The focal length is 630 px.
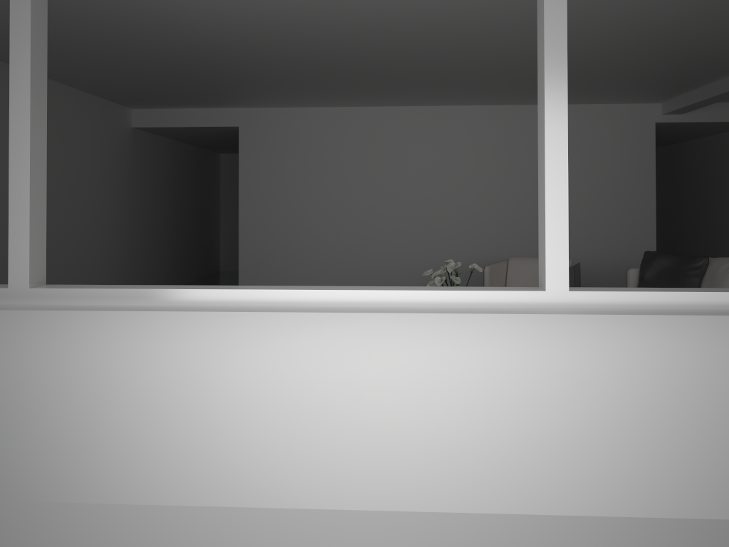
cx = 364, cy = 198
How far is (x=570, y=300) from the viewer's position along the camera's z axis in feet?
7.18

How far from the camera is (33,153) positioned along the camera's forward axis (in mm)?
2328

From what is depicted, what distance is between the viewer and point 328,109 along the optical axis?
26.1 ft

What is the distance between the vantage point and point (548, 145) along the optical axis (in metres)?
2.20

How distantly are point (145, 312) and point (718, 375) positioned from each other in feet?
7.59

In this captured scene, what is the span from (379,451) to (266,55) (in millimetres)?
3620

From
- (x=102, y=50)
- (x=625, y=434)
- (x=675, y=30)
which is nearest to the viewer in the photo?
(x=625, y=434)

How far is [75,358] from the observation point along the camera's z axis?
2.61m

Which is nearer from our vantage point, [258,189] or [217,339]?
[217,339]

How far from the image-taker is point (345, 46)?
4.98 m

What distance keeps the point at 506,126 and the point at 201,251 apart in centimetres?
586

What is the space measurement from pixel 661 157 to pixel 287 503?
10195 mm

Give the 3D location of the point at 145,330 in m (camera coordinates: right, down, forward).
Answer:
(-0.91, 0.55, 2.60)

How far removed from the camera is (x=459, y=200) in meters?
7.86

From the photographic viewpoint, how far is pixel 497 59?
542 cm

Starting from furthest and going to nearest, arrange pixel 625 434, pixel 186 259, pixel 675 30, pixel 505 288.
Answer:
pixel 186 259, pixel 675 30, pixel 625 434, pixel 505 288

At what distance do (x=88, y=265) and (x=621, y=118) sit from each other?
653 centimetres

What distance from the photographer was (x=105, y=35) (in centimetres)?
463

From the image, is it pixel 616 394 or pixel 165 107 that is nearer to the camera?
pixel 616 394

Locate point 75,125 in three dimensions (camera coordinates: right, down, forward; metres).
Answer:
(-3.09, -0.78, 6.70)

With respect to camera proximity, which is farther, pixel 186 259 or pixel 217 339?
pixel 186 259

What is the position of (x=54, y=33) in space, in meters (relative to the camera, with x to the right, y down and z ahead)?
(-2.27, -1.20, 4.60)

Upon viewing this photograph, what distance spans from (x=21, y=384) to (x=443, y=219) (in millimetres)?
5805
